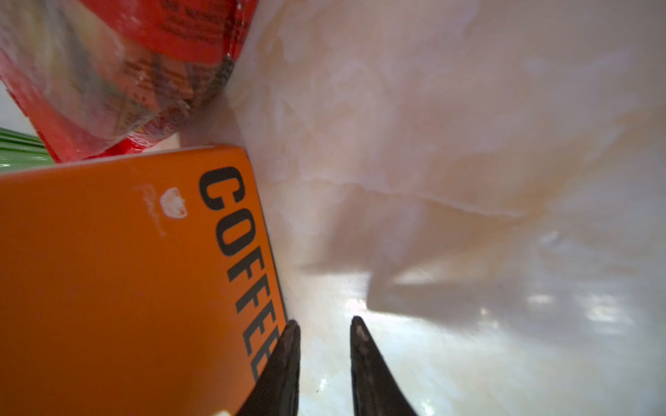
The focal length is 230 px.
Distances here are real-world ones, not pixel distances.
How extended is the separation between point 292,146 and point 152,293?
0.07m

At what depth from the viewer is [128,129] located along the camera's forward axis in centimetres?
9.1

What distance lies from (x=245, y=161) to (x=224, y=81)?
32 mm

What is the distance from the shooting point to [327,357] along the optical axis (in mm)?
122

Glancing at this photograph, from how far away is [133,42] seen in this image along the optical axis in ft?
0.21

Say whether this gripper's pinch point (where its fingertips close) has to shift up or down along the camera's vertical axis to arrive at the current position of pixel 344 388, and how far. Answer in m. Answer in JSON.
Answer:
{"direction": "down", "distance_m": 0.044}

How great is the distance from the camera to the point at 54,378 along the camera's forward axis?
5.2 centimetres

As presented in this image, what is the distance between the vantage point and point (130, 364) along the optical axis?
0.06 meters

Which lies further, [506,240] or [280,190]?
[280,190]

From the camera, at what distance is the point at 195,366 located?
0.263 feet

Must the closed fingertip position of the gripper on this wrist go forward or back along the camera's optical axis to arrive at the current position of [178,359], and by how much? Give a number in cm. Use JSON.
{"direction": "back", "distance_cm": 1.9}

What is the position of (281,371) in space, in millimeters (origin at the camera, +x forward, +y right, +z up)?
(67, -12, -47)

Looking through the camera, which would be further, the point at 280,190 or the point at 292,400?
the point at 280,190

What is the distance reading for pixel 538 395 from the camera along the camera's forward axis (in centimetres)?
7.7

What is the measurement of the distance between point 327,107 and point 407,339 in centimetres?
9.1

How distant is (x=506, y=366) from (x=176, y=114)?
5.79 inches

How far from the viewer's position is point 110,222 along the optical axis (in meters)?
0.06

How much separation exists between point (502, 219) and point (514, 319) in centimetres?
3.2

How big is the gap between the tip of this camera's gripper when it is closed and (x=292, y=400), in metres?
0.02

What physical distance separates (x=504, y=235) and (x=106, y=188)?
0.11m

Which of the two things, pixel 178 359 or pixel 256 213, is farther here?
pixel 256 213

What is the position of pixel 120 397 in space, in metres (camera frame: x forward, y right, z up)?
(0.062, -0.054, -0.050)

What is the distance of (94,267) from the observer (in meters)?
0.06

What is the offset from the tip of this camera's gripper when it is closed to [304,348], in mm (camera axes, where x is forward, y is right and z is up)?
(35, -10, -29)

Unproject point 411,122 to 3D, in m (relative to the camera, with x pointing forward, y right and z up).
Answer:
(0.071, 0.027, 0.021)
